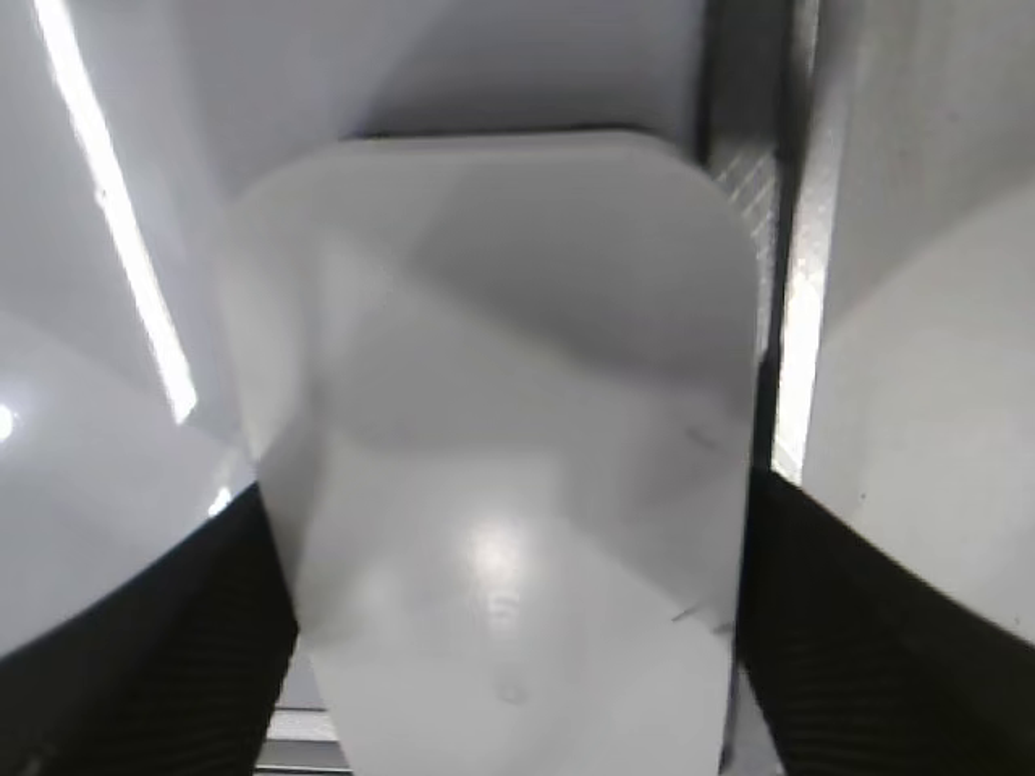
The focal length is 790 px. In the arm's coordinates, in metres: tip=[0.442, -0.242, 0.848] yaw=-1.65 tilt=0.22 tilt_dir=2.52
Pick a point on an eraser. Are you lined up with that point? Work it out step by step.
Eraser: pixel (503, 455)
Going straight down, the gripper lands at: (513, 525)
Offset right in the picture ≈ -0.001 m
Offset up in the picture ≈ 0.025 m
Picture right, in the arm's axes = (cos(yaw), sin(yaw)) = (cos(-1.65), sin(-1.65)) = (-0.079, -0.997)
Picture up, in the arm's axes = (-sin(yaw), cos(yaw)) = (0.997, -0.079)
Move = offset right * picture right + offset up * picture up = -0.001 * (-0.079, -0.997) + 0.025 * (0.997, -0.079) = (0.025, -0.001) m
Target = tip + move = (0.442, -0.242) + (0.025, -0.001) = (0.467, -0.243) m
Length of the move = sqrt(0.025^2 + (-0.001)^2) = 0.025 m
Lined up (within 0.02 m)? 0.025 >= 0.02, so no
